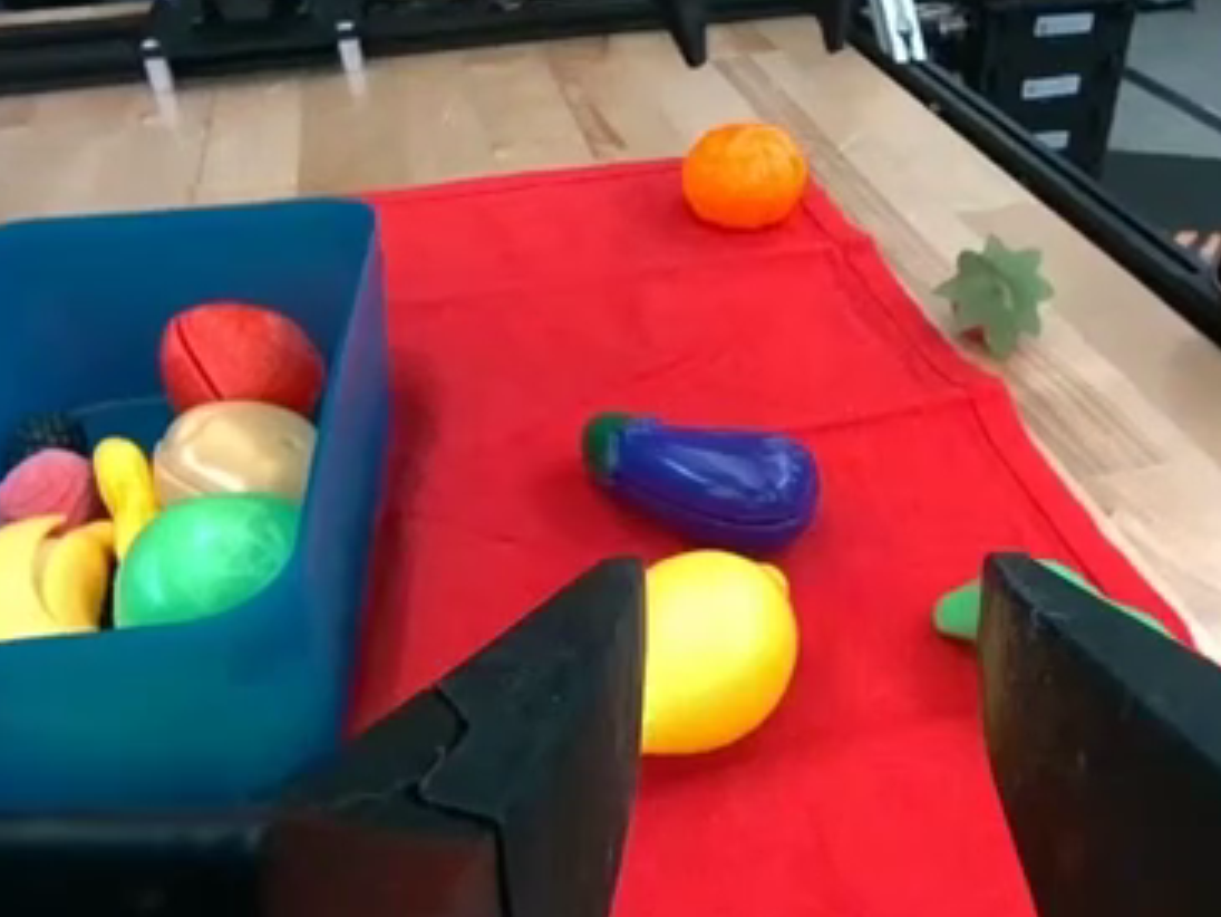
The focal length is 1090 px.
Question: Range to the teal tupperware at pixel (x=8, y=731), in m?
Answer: Approximately 0.21 m.

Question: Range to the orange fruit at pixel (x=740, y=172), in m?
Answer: Approximately 0.45 m.

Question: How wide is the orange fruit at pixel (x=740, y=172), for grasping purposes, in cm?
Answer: Approximately 5 cm.

